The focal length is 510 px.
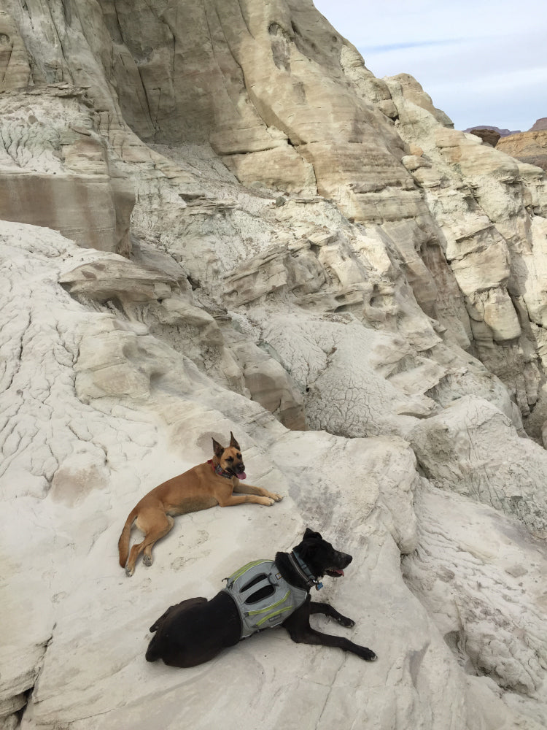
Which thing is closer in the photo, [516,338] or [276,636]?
[276,636]

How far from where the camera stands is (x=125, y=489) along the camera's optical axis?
4238 millimetres

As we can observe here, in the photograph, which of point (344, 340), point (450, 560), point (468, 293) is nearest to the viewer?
point (450, 560)

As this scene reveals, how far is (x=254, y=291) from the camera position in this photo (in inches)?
488

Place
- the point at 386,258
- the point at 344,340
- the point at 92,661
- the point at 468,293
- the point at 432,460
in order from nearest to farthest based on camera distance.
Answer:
the point at 92,661 → the point at 432,460 → the point at 344,340 → the point at 386,258 → the point at 468,293

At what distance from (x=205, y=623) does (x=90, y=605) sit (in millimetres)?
920

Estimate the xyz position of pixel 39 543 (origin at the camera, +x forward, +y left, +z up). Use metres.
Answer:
(3.69, 1.68, -1.28)

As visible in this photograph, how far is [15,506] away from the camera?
3973 mm

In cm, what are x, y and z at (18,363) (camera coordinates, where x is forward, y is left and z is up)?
(538, 267, 1)

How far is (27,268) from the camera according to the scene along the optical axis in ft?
21.7

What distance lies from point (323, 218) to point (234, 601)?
13.2 m

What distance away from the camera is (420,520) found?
541 centimetres

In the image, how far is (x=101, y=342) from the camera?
215 inches

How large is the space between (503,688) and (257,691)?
2.28m

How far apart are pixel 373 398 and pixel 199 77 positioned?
495 inches

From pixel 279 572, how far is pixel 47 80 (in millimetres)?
13658

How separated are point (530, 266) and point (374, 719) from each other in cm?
1750

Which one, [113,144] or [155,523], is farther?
[113,144]

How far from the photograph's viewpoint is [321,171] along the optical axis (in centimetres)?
1580

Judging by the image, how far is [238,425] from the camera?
17.5 feet

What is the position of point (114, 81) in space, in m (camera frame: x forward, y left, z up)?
(15.75, 4.89, 8.70)

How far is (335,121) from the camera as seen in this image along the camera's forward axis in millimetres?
15961

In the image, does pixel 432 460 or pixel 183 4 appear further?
pixel 183 4
